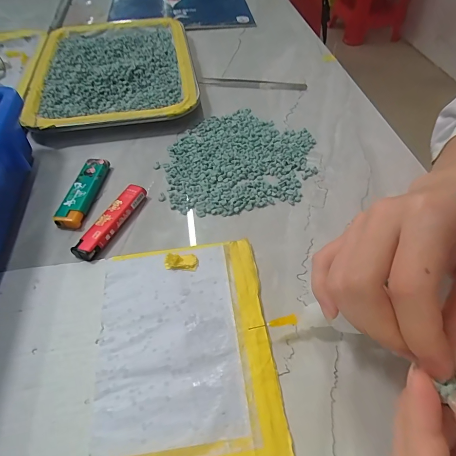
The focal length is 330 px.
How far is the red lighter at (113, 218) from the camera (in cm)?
27.4
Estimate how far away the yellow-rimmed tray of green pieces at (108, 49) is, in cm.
42.7
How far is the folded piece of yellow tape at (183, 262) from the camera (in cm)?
24.7
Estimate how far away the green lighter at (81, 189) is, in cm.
29.8
